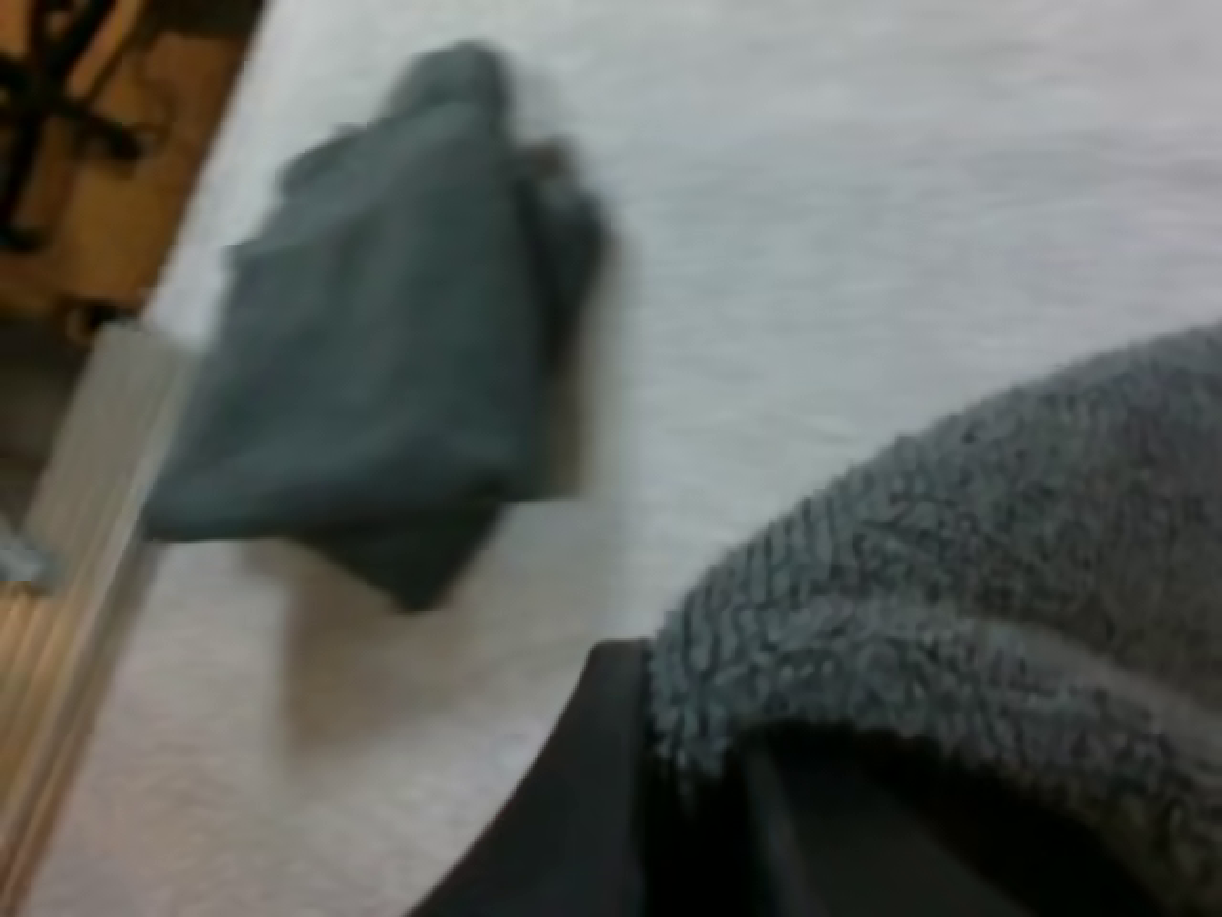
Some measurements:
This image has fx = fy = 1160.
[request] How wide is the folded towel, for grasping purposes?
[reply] 12 centimeters.
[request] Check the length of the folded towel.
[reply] 17 centimeters.
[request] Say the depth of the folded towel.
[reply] 33 centimeters.
